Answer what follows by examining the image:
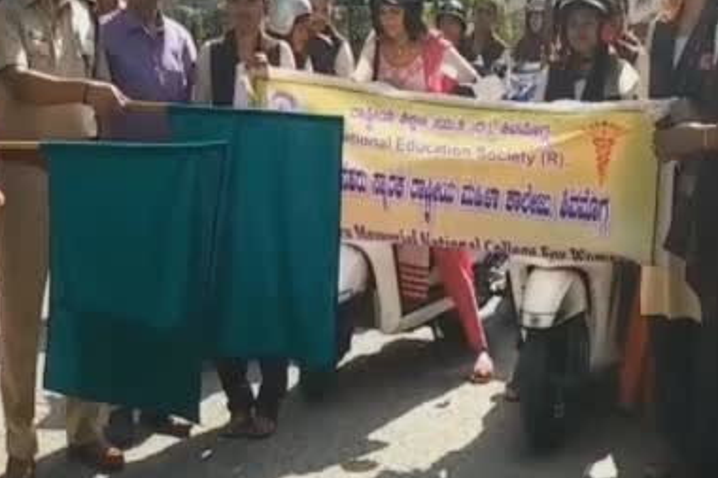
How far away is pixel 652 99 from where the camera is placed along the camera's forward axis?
4.92 meters

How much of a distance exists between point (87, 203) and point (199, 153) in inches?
16.4

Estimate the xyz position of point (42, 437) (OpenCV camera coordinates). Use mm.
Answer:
(-1315, 824, 5375)

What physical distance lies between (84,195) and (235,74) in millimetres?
1433

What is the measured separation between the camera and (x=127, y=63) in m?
5.06

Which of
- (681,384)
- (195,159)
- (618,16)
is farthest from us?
(618,16)

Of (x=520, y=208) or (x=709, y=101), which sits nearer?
(x=709, y=101)

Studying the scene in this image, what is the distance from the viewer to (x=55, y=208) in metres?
4.15

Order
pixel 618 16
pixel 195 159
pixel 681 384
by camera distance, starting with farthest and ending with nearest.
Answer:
pixel 618 16, pixel 681 384, pixel 195 159

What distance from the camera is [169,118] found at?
4416mm

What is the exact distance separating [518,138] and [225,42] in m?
1.31

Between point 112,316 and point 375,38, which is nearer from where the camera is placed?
point 112,316

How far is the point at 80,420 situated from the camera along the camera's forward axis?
498cm

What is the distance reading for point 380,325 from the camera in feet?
20.4

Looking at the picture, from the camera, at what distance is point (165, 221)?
13.2 feet

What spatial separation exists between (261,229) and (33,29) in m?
1.17

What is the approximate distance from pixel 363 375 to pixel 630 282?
1440 millimetres

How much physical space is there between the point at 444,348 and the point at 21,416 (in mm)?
2785

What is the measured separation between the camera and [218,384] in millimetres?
6191

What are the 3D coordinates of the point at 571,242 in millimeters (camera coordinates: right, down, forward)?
(804, 12, 4996)

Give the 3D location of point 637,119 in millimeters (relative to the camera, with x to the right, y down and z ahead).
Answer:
(1023, -440, 4829)

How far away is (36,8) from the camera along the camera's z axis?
15.3 feet

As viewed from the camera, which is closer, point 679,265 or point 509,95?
point 679,265
